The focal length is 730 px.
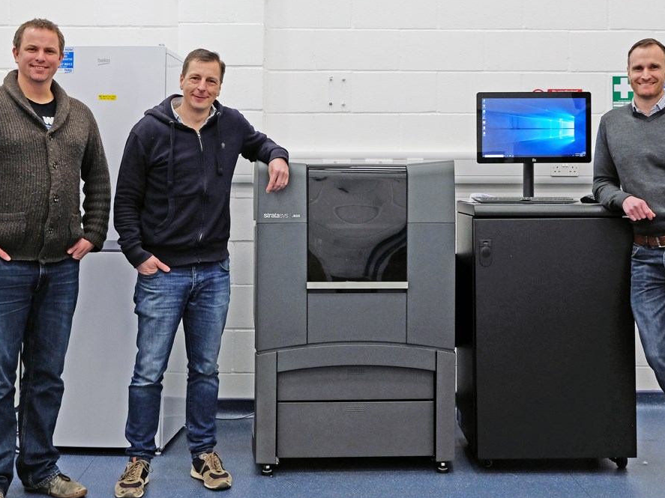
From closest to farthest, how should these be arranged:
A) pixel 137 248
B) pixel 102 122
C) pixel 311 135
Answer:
pixel 137 248 → pixel 102 122 → pixel 311 135

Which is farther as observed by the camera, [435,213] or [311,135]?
[311,135]

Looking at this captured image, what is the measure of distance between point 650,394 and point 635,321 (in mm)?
1135

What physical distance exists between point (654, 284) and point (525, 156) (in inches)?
26.7

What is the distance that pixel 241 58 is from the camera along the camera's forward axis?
3151 millimetres

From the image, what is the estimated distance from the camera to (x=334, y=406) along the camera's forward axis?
2.46 meters

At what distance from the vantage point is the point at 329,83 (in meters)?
3.29

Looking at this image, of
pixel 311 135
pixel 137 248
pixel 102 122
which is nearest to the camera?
pixel 137 248

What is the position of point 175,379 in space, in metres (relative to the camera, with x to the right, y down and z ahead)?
(-0.61, 0.50, 2.82)

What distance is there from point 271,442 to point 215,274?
0.60 m

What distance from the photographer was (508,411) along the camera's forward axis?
2.44 meters

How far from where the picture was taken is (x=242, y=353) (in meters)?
3.25

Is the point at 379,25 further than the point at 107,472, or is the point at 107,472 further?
the point at 379,25

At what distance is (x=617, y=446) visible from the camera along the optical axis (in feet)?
8.03

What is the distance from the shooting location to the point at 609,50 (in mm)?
3297

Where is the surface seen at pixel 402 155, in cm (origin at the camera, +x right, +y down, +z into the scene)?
(32, -42, 328)

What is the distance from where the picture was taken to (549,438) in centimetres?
244

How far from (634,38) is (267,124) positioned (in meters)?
1.70

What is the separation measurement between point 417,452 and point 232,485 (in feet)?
2.06

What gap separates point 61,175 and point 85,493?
0.98 metres

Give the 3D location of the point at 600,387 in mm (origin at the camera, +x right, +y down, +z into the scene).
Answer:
(899, 464, 2440)

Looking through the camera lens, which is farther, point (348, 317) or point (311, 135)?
point (311, 135)

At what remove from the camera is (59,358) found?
2.20 m
